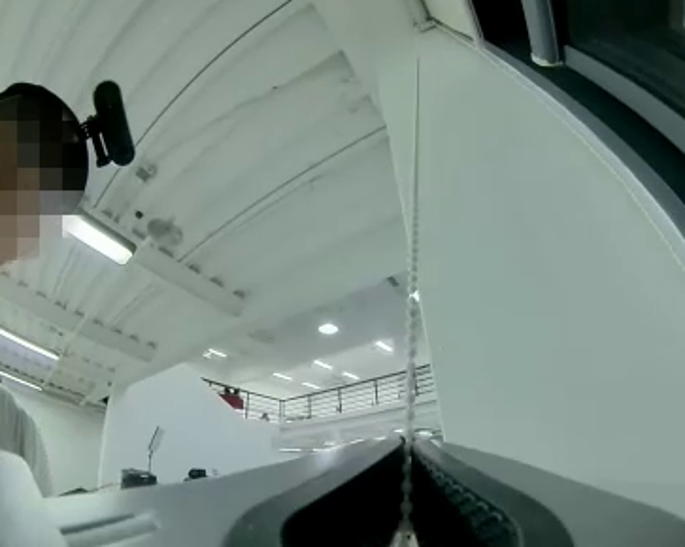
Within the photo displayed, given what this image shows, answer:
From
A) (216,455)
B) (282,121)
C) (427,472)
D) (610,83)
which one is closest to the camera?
(427,472)

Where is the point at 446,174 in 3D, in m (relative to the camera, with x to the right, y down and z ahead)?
(0.120, -0.122, 0.321)

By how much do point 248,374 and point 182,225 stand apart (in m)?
4.53

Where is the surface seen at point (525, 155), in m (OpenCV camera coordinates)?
(0.187, -0.133, 0.254)

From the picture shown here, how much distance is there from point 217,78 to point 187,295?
62.32 inches

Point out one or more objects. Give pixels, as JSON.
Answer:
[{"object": "bead chain", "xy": [414, 261]}]

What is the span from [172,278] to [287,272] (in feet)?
2.84

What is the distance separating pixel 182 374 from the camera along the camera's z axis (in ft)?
15.45

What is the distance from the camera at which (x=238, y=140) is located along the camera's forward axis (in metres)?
1.43

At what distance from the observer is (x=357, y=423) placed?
5.75 meters

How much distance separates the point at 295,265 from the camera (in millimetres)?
2207

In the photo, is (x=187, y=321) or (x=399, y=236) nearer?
(x=399, y=236)

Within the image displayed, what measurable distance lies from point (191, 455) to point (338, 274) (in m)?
4.59

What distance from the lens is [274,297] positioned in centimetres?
229.1

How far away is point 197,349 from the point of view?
2774 mm

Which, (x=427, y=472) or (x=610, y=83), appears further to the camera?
(x=610, y=83)

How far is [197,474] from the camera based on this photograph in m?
4.05

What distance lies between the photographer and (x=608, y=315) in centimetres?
14.5
